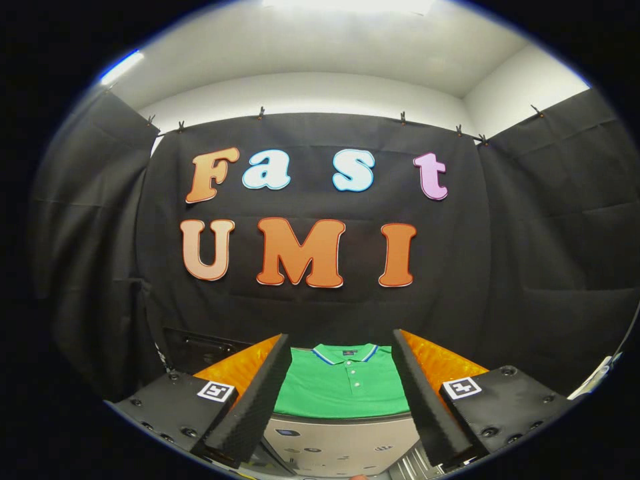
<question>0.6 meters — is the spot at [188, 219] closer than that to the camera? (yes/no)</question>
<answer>no</answer>
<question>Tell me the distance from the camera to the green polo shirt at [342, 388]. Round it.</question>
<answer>0.35 meters</answer>
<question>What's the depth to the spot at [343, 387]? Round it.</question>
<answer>0.35 meters</answer>
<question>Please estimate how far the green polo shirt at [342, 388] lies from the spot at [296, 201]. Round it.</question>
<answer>0.83 meters</answer>
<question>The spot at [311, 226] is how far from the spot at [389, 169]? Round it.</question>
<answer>0.50 meters</answer>
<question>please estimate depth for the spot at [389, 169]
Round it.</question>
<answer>0.97 meters</answer>
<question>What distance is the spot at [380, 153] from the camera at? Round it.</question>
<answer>0.98 meters</answer>
